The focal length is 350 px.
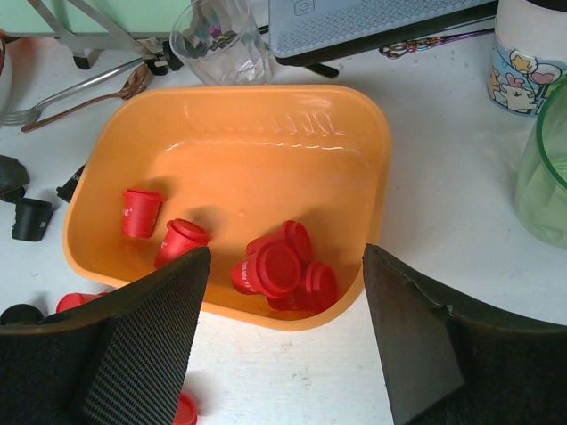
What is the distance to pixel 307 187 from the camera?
292 millimetres

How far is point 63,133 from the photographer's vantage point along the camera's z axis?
0.425 metres

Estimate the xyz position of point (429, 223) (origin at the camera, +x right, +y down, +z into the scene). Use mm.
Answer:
(106, 8, 252)

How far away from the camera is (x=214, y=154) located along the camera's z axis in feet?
1.090

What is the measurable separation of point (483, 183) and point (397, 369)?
0.194 metres

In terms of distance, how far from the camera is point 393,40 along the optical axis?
0.275m

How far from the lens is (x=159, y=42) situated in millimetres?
377

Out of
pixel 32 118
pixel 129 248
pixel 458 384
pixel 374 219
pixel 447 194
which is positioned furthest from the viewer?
pixel 32 118

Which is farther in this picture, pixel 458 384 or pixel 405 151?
pixel 405 151

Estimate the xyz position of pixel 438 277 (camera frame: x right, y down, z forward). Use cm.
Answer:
(10.6, 4.5, 23.8)

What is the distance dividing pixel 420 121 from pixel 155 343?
260mm

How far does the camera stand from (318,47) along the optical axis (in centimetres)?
27.9

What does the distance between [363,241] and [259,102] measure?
0.132 metres

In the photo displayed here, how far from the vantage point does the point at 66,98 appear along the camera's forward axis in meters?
0.445

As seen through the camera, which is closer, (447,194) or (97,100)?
(447,194)

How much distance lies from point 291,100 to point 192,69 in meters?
0.101

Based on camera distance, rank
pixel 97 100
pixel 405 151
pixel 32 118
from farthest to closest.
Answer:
pixel 32 118 > pixel 97 100 > pixel 405 151

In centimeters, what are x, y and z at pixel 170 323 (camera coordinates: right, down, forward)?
(-3.4, 3.3, 10.5)

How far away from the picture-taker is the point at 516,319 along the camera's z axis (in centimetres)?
7.2

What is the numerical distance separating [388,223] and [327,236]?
0.153 feet

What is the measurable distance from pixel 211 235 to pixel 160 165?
0.325 ft

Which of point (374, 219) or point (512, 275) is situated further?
point (512, 275)

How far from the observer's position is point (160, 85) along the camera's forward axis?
1.293 ft
